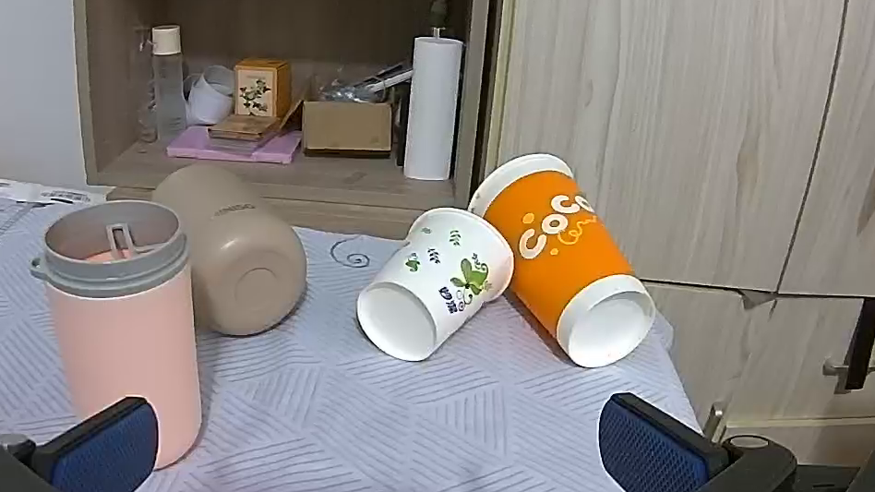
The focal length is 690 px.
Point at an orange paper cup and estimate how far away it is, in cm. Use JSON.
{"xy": [567, 266], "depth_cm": 39.4}
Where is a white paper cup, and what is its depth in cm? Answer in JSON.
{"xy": [433, 295], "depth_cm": 37.1}
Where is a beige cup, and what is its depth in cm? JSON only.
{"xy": [234, 261], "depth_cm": 37.0}
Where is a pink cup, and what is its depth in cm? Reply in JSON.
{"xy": [127, 334], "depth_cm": 25.2}
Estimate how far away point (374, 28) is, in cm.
101.4
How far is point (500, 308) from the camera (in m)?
0.45
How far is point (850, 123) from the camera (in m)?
0.66
